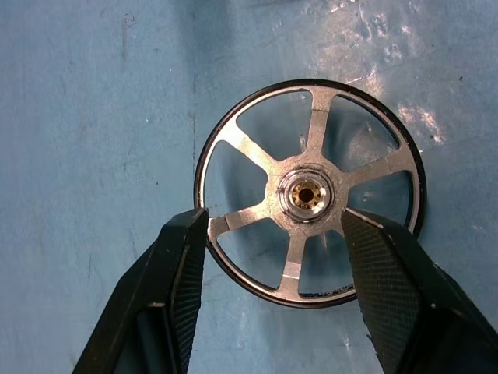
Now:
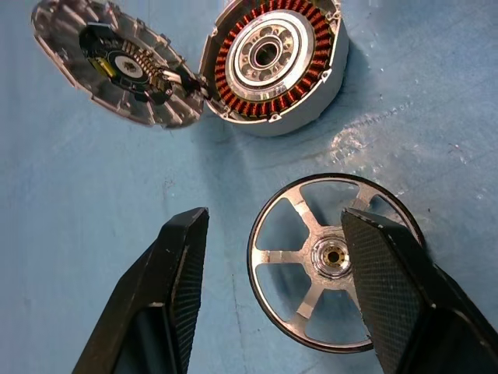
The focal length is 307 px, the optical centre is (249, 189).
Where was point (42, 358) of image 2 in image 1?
out of view
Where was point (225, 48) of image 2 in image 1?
out of view
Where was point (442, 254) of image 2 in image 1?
[460, 137]
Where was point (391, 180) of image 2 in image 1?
[422, 34]
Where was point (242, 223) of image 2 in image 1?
[215, 77]
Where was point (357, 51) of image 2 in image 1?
out of view
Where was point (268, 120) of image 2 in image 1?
out of view
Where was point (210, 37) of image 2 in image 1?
out of view
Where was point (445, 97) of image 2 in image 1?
out of view
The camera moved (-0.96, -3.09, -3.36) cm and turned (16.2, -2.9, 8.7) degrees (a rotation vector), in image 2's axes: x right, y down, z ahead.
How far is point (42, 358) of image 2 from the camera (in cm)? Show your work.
Match in image 1: out of view, so can't triangulate
Depth ≈ 27.5 cm
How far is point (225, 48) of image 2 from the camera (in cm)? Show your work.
Match in image 1: out of view, so can't triangulate
Depth ≈ 20.0 cm
